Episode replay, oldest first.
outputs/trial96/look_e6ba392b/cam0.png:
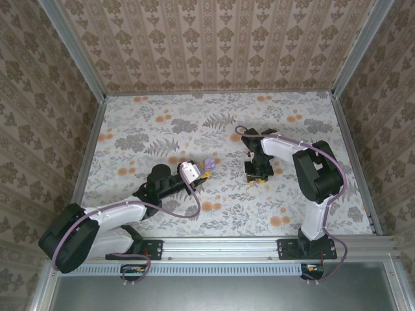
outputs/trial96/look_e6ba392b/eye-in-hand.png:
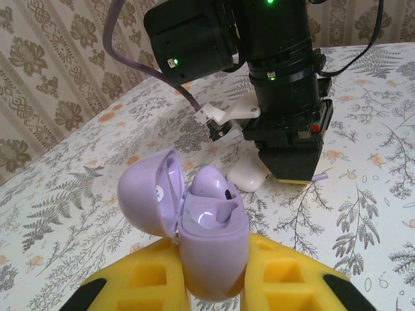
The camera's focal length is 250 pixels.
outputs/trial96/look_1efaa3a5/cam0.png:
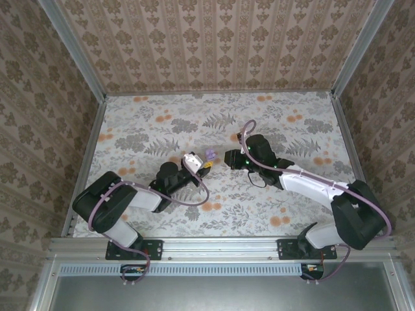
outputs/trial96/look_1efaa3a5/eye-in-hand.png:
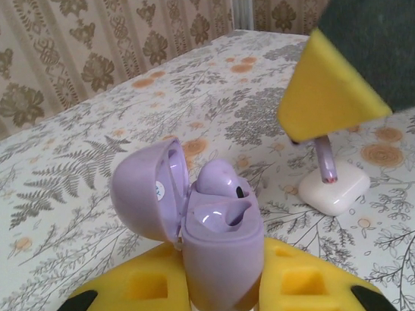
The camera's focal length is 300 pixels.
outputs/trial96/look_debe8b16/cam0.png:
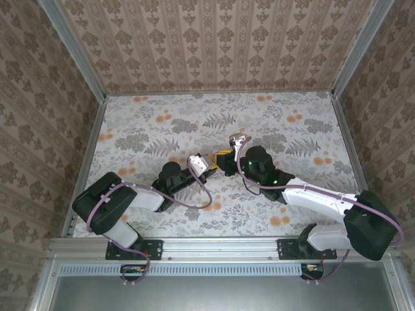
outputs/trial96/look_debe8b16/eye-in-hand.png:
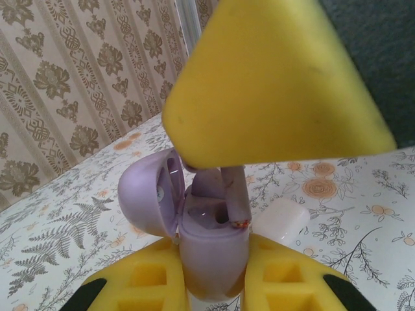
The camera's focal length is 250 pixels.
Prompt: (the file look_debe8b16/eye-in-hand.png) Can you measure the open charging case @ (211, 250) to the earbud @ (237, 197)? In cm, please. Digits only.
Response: 1.5

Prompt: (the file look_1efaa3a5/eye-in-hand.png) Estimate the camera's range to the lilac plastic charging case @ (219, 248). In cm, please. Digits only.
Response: 6.4

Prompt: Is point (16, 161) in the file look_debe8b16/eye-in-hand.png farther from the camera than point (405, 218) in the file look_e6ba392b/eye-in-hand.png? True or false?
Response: True.

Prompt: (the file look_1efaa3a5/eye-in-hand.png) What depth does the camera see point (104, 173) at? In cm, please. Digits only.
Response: 33.9

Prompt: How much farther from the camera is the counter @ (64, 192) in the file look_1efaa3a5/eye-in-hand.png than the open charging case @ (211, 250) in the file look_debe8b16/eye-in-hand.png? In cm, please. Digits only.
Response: 25.8

